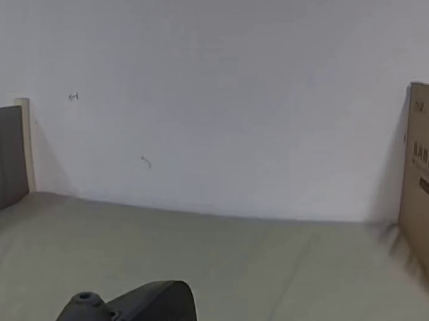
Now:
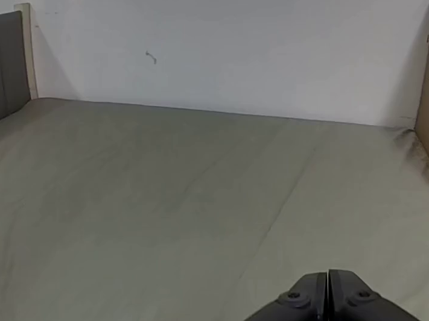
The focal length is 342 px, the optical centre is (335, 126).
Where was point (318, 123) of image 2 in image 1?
[306, 223]
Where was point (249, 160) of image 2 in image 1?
[243, 263]
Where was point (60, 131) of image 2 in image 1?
[61, 229]
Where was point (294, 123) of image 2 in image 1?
[284, 224]
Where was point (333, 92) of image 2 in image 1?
[319, 193]
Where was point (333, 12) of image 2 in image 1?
[315, 119]
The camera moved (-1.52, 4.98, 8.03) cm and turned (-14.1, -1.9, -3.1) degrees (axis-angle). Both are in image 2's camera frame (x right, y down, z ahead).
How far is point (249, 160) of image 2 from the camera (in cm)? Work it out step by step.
Same point in image 1: (243, 263)
Lens distortion: too large to triangulate
Depth ≈ 80.8 cm
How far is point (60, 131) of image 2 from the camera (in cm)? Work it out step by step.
Same point in image 1: (61, 229)
Lens distortion: too large to triangulate
Depth ≈ 80.5 cm
